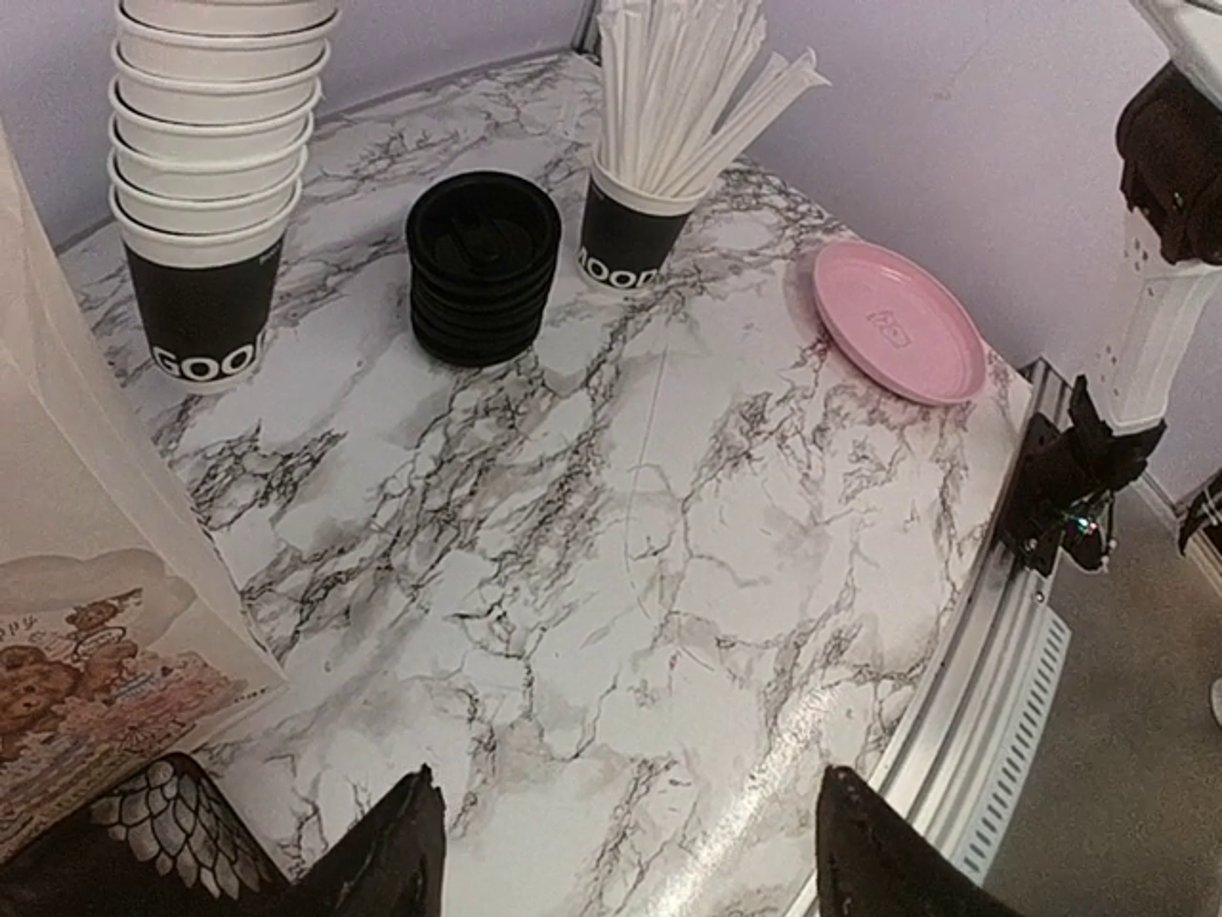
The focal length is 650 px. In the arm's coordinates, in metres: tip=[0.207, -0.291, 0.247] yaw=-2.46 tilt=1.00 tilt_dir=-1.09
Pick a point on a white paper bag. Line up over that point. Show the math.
White paper bag: at (134, 658)
Spot straight below the gripper: (493, 815)
Gap right in the picture ≈ -0.142 m
Gap up in the picture ≈ 0.033 m
Picture right, in the arm's axes = (cos(yaw), sin(yaw)) = (cos(-2.46), sin(-2.46)) = (-0.777, -0.630)
Picture up, in the arm's axes = (-sin(yaw), cos(yaw)) = (0.630, -0.777)
Move = gap right · picture right + gap up · picture up = -0.142 · (-0.777, -0.630) + 0.033 · (0.630, -0.777) = (0.131, 0.064) m
New position = tip + move = (0.207, -0.291) + (0.131, 0.064) = (0.338, -0.227) m
Distance to move = √(0.131² + 0.064²) = 0.146 m
Lined up before the move (within 0.02 m)? 0.146 ≥ 0.02, so no
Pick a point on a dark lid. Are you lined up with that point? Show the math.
Dark lid: at (482, 228)
Spot straight below the gripper: (493, 815)
Gap right in the picture ≈ -0.043 m
Gap up in the picture ≈ 0.310 m
Picture right, in the arm's axes = (cos(yaw), sin(yaw)) = (cos(-2.46), sin(-2.46)) = (-0.777, -0.630)
Picture up, in the arm's axes = (-sin(yaw), cos(yaw)) = (0.630, -0.777)
Move = gap right · picture right + gap up · picture up = -0.043 · (-0.777, -0.630) + 0.310 · (0.630, -0.777) = (0.229, -0.214) m
New position = tip + move = (0.207, -0.291) + (0.229, -0.214) = (0.436, -0.505) m
Distance to move = √(0.229² + (-0.214)²) = 0.313 m
Lined up (within 0.02 m)? 0.313 ≥ 0.02, so no
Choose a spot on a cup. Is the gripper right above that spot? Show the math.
Cup: at (631, 228)
Spot straight below the gripper: (493, 815)
Gap right in the picture ≈ 0.055 m
Gap up in the picture ≈ 0.360 m
Picture right, in the arm's axes = (cos(yaw), sin(yaw)) = (cos(-2.46), sin(-2.46)) = (-0.777, -0.630)
Picture up, in the arm's axes = (-sin(yaw), cos(yaw)) = (0.630, -0.777)
Move = gap right · picture right + gap up · picture up = 0.055 · (-0.777, -0.630) + 0.360 · (0.630, -0.777) = (0.184, -0.314) m
New position = tip + move = (0.207, -0.291) + (0.184, -0.314) = (0.391, -0.605) m
Distance to move = √(0.184² + (-0.314)²) = 0.364 m
Lined up (within 0.02 m)? 0.364 ≥ 0.02, so no
